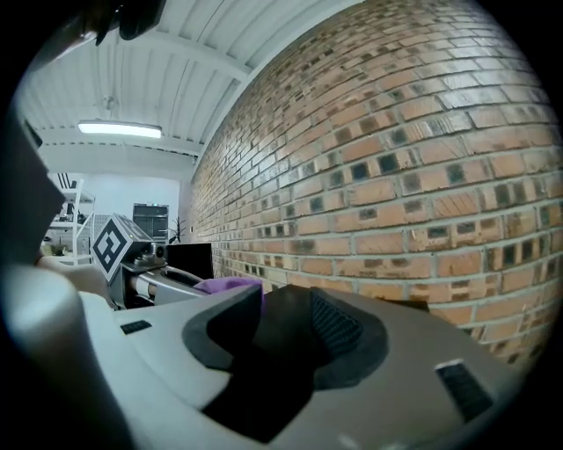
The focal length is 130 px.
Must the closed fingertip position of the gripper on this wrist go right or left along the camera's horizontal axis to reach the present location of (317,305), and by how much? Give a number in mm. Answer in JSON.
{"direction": "right", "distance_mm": 33}

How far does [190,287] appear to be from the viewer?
13.8 cm

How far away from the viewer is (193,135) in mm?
1763

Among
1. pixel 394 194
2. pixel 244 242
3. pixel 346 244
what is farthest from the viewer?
pixel 244 242

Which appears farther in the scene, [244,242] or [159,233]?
[159,233]

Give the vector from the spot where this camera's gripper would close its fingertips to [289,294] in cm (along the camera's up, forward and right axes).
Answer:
(-16.0, 24.5, 2.8)

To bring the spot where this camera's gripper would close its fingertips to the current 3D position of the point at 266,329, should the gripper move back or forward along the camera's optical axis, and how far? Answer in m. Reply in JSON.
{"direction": "forward", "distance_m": 0.099}

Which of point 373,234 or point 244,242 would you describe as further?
point 244,242

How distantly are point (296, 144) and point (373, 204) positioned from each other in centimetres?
34.1

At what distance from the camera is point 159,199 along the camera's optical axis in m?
2.58

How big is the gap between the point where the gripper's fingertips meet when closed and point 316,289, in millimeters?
35

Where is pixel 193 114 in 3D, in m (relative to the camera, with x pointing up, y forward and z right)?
(1.500, 1.354, -1.248)

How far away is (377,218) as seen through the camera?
27.3 cm

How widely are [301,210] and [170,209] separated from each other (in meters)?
3.76

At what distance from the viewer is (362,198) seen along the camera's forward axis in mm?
298

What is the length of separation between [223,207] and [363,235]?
0.93m

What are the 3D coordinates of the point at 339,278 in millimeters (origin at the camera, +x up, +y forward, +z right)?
(-159, 335, 157)

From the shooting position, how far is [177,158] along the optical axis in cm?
205.0

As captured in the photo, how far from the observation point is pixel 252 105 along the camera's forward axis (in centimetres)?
71.3

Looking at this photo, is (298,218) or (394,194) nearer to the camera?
(394,194)

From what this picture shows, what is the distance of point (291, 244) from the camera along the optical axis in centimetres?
46.1

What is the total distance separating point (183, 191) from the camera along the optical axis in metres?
2.83

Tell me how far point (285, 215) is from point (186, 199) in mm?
3153

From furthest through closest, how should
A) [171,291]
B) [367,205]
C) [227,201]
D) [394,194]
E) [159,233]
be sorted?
1. [159,233]
2. [227,201]
3. [367,205]
4. [394,194]
5. [171,291]

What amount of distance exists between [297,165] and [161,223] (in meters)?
3.83

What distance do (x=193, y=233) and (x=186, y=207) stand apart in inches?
48.08

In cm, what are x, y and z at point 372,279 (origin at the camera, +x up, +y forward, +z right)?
(-14.5, 27.3, 22.0)
